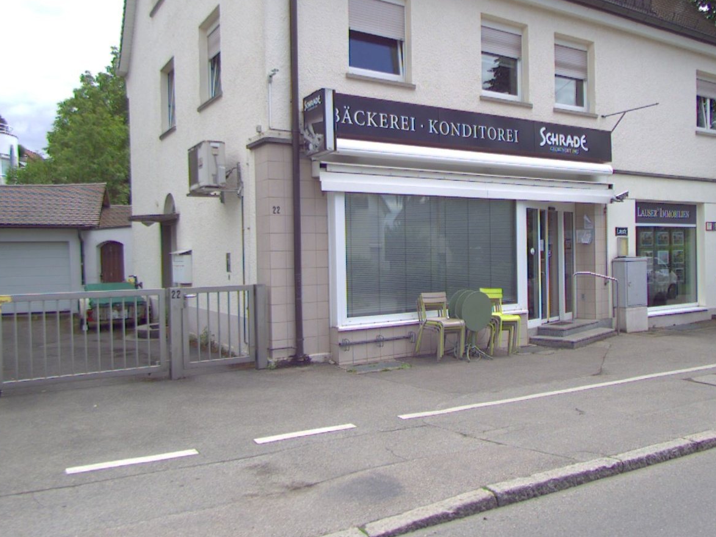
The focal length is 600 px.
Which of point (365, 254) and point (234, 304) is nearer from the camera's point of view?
point (234, 304)

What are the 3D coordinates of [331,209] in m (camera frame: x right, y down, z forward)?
(-0.38, -0.83, 8.83)

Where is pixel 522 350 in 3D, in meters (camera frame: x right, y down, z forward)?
(2.65, 1.27, 9.63)

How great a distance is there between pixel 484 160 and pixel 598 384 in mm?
4405

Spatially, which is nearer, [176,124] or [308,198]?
[308,198]

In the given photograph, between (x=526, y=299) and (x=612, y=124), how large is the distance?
3.98m

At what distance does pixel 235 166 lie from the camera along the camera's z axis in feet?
30.6

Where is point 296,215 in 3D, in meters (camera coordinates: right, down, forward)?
(-0.90, -0.74, 8.77)

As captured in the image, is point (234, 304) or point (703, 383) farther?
point (234, 304)

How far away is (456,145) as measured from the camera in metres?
10.0

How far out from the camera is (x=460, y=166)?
10378 mm

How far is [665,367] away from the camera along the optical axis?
27.1ft

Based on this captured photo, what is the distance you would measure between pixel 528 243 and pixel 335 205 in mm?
6359

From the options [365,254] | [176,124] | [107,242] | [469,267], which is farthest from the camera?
[107,242]

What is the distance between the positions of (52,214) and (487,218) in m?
13.0

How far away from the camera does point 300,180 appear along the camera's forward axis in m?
8.76

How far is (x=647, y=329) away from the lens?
1190 cm

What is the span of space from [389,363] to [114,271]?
1138cm

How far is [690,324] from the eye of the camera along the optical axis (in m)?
12.6

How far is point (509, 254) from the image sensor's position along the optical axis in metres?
10.9

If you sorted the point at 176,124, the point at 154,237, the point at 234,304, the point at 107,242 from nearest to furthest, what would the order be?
the point at 234,304 → the point at 176,124 → the point at 154,237 → the point at 107,242

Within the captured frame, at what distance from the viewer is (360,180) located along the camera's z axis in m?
8.96

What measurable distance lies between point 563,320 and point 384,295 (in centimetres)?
382
